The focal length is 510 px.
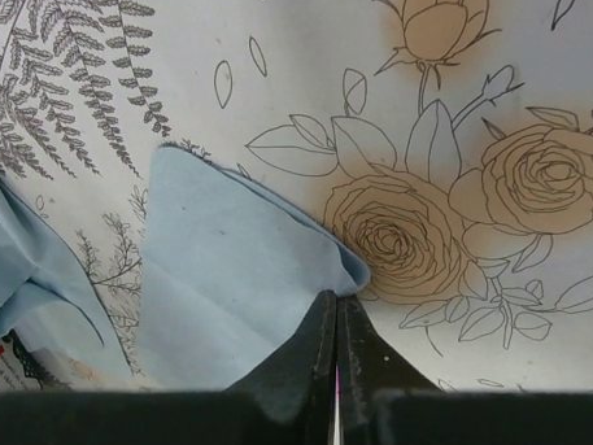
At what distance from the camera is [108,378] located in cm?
26.8

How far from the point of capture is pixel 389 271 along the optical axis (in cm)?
13.6

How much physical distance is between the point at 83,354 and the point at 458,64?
0.237 meters

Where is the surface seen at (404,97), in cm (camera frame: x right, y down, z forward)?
(2.3, -2.6, 10.7)

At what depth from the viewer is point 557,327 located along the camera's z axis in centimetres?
12.0

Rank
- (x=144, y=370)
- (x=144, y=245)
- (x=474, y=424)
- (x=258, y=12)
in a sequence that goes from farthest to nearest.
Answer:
(x=144, y=370) > (x=144, y=245) > (x=258, y=12) > (x=474, y=424)

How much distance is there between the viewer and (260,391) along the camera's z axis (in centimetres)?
7.7

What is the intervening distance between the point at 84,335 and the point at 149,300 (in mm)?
65

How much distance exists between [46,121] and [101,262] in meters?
0.059

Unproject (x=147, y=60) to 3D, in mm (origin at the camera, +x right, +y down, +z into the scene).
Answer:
(-38, -41, 134)

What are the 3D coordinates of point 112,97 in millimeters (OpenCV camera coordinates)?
(-51, -35, 148)

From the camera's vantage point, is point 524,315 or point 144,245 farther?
point 144,245

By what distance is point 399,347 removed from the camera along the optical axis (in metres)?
0.151

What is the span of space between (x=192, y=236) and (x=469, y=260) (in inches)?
3.44

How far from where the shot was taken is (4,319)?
0.709 ft

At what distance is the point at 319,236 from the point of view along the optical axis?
5.47 inches

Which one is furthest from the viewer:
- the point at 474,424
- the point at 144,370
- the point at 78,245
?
the point at 144,370

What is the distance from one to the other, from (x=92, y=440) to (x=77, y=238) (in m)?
0.183

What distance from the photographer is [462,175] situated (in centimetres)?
11.0

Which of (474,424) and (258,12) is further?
(258,12)

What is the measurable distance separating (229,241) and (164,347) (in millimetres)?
84

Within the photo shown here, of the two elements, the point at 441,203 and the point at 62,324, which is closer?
the point at 441,203

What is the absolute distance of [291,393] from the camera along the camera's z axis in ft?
0.248
